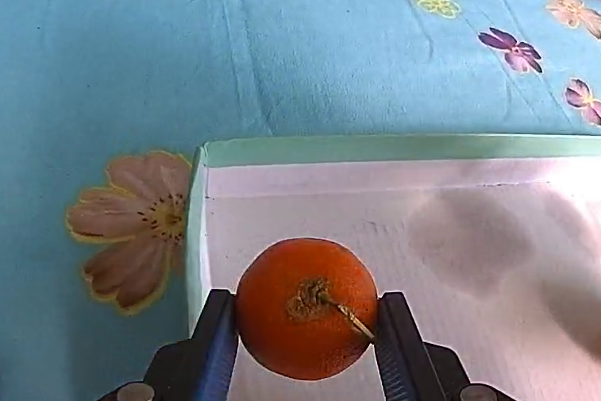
Q: Width of the small orange at x=307, y=305 please.
A: 32 mm
Q: Could you tell me how far apart the small orange at x=307, y=305 and the blue flowered cloth at x=69, y=90 really are?
A: 171 mm
Q: Which is the more faraway one, the blue flowered cloth at x=69, y=90 or the small orange at x=307, y=305?
A: the blue flowered cloth
